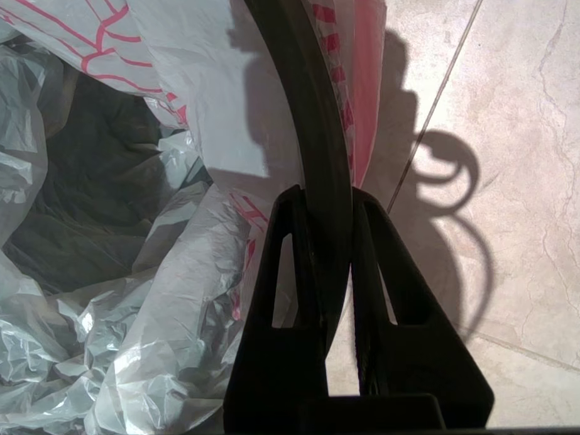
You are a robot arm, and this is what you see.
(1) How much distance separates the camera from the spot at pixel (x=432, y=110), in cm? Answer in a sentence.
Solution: Relative to the camera, the spot at pixel (x=432, y=110) sits at a depth of 34.7 cm.
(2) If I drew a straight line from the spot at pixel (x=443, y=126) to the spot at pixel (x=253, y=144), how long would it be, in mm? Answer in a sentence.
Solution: The spot at pixel (x=443, y=126) and the spot at pixel (x=253, y=144) are 274 mm apart.
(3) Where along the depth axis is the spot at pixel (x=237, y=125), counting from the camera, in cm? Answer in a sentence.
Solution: The range from the camera to the spot at pixel (x=237, y=125) is 12.3 cm.
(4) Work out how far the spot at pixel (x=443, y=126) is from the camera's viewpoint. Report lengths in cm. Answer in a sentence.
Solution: The spot at pixel (x=443, y=126) lies at roughly 34.9 cm from the camera.
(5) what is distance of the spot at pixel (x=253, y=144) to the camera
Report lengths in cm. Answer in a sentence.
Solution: The spot at pixel (x=253, y=144) lies at roughly 12.4 cm from the camera.
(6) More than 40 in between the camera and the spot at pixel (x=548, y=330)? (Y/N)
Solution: N
